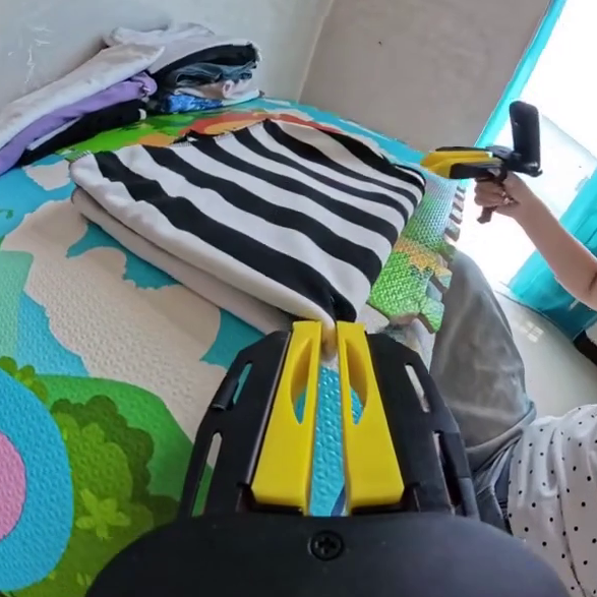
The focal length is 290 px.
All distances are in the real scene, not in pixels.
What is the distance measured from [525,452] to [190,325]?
1.792ft

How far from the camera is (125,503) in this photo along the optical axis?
13.8cm

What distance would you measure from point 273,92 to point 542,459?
214.5 centimetres

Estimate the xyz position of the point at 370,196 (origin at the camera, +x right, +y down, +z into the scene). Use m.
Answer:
(0.114, -0.167, 0.441)

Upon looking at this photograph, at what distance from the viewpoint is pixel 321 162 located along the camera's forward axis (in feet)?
1.673

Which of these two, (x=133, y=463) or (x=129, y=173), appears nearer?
(x=133, y=463)

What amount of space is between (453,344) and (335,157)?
44.8 cm

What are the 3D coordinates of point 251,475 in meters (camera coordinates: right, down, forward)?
(-0.013, 0.044, 0.063)

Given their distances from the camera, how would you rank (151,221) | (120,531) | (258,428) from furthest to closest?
(151,221) > (120,531) > (258,428)

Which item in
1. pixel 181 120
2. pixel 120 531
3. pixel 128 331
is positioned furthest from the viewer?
pixel 181 120

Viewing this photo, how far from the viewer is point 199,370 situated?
0.217 metres

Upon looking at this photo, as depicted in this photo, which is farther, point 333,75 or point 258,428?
point 333,75

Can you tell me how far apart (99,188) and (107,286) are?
142 mm

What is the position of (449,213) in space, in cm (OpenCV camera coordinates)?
(32.4, -19.3, 55.5)

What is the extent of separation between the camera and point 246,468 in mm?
64

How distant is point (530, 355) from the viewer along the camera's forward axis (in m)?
1.522

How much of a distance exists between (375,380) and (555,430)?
1.661ft

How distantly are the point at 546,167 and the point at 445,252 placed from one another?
84.07 inches

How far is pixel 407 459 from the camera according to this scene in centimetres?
6.2

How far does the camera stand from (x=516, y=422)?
43.8cm

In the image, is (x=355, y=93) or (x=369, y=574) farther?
(x=355, y=93)

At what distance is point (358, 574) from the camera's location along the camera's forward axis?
0.117 ft

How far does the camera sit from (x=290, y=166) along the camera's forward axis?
466mm
